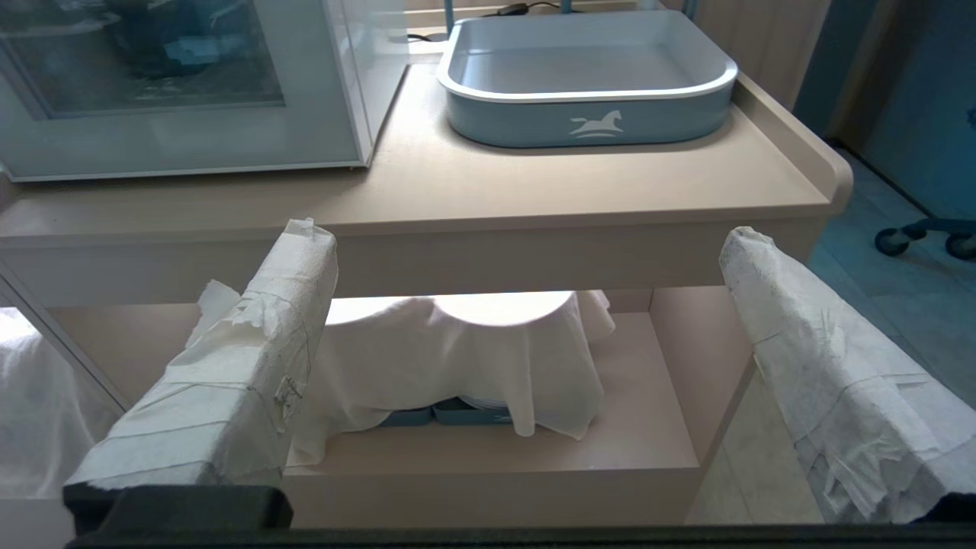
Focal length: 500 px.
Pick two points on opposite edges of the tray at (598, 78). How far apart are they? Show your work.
Real size ~ 32.0 cm
Edge pixels: (443, 86), (737, 72)
Size in pixels = sqrt((737 - 443)**2 + (86 - 72)**2) = 294 px
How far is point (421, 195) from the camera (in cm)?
48.2
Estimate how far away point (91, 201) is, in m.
0.50
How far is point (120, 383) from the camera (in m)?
0.65
